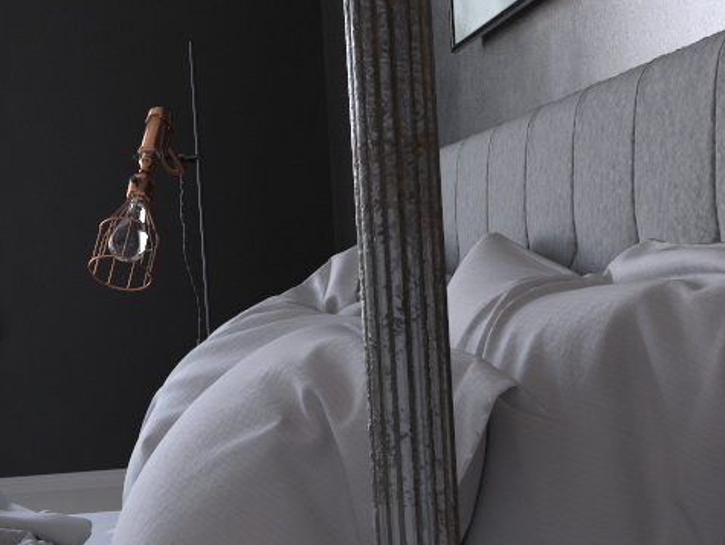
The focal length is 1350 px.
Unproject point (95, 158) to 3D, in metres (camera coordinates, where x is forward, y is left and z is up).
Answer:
(5.15, 1.02, 0.44)

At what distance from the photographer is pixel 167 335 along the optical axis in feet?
17.1

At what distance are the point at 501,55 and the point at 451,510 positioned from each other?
7.78ft

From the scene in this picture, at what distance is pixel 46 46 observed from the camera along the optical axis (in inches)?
202

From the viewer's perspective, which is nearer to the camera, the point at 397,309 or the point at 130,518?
the point at 397,309

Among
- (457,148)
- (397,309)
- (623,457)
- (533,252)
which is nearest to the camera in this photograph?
(397,309)

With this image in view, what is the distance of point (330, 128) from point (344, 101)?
380 mm

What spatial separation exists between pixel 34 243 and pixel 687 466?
410cm

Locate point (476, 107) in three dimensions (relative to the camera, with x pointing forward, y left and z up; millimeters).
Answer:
(3032, -253, 365)

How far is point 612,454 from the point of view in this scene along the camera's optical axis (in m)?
1.38

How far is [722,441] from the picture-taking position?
4.29 feet

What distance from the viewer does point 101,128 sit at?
16.9 ft

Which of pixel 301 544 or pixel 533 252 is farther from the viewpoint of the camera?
pixel 533 252

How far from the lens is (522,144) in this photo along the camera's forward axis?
7.00ft

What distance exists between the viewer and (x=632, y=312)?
4.54 feet

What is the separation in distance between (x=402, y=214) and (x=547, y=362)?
0.97 metres

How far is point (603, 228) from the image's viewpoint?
68.6 inches

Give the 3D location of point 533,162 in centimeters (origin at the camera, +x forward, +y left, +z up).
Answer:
(207, -26, 17)

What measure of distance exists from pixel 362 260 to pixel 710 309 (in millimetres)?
861

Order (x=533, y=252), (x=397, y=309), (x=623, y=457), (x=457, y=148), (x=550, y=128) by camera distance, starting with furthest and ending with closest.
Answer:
1. (x=457, y=148)
2. (x=550, y=128)
3. (x=533, y=252)
4. (x=623, y=457)
5. (x=397, y=309)

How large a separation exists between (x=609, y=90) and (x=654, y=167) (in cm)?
22

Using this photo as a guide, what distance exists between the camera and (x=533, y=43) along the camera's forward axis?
2591 millimetres

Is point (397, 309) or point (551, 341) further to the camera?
point (551, 341)
